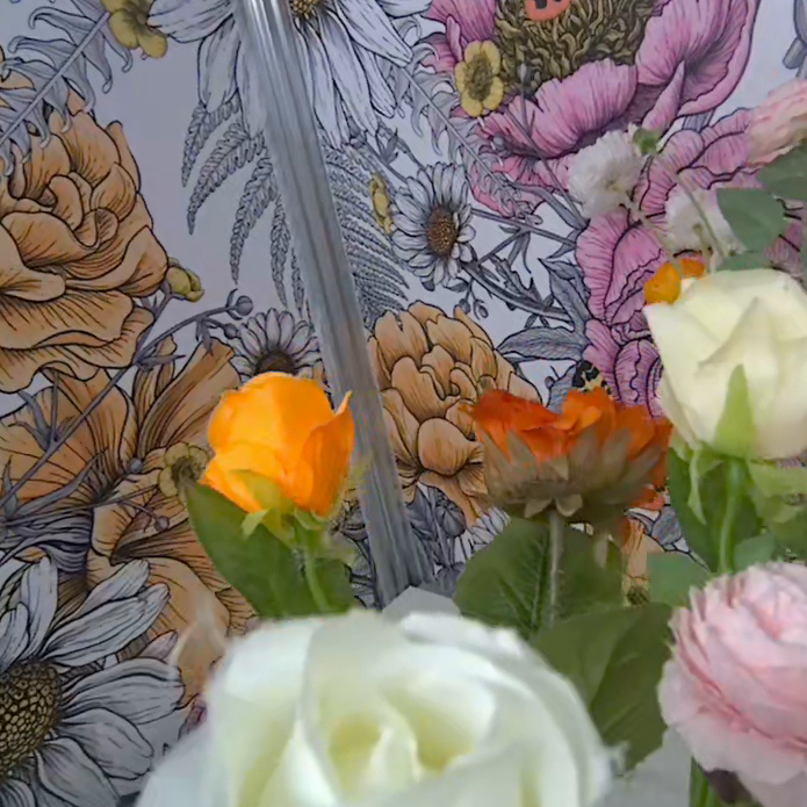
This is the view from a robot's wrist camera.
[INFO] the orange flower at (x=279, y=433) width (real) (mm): 57
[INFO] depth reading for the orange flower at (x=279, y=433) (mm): 306
